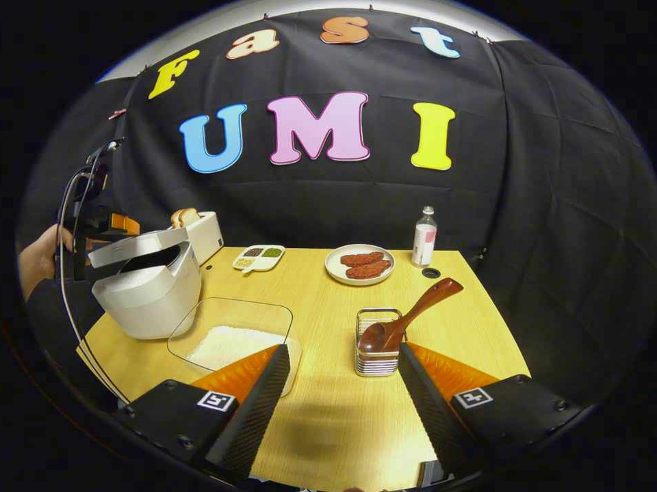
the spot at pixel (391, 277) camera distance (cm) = 58
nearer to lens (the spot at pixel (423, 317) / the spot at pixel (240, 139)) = spot at pixel (423, 317)
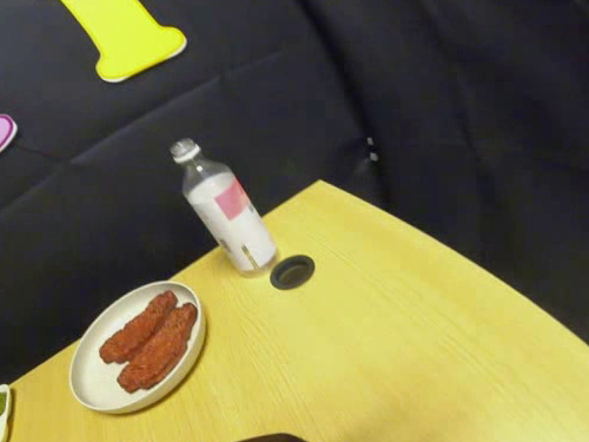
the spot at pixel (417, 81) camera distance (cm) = 66
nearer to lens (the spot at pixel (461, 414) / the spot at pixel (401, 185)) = spot at pixel (461, 414)
